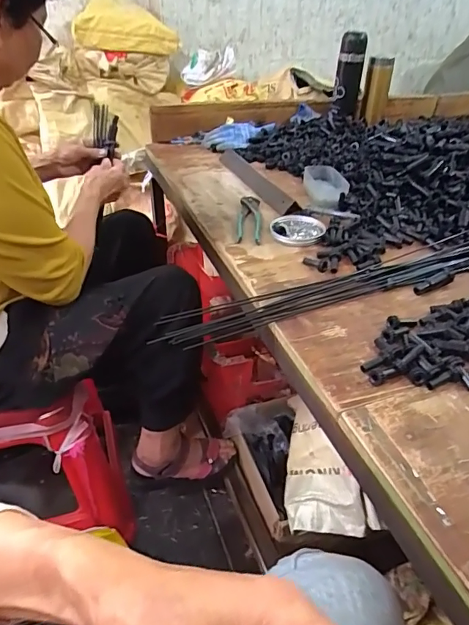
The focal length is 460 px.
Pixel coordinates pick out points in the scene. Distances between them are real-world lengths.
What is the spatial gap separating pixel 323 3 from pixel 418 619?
2545 mm

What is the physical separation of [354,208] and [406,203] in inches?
3.91

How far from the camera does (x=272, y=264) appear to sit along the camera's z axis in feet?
2.259

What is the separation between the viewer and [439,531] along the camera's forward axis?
364 millimetres

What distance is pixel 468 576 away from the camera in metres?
0.336

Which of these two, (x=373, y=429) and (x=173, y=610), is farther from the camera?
(x=373, y=429)

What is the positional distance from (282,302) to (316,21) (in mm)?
2387

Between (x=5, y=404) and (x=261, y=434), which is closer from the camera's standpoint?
(x=5, y=404)

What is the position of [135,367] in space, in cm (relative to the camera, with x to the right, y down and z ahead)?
(-17.5, 9.7, 81.8)

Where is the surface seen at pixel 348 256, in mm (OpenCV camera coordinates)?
(173, -85, 698)

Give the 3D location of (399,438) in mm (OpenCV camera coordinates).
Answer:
(157, 121, 437)

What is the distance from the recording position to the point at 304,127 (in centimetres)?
108.2

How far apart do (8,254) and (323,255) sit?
44.9cm

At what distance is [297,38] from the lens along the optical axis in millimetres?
2549

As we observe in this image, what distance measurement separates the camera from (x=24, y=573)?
0.764 feet

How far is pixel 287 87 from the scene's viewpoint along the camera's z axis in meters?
2.062

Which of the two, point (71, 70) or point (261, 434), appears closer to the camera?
point (261, 434)

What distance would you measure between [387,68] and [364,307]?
0.798 metres

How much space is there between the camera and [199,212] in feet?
2.689

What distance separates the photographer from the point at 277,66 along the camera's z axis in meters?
2.457

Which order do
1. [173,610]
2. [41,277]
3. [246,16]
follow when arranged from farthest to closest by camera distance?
[246,16], [41,277], [173,610]

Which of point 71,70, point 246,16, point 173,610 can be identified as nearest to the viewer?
point 173,610

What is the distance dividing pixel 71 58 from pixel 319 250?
177.5cm
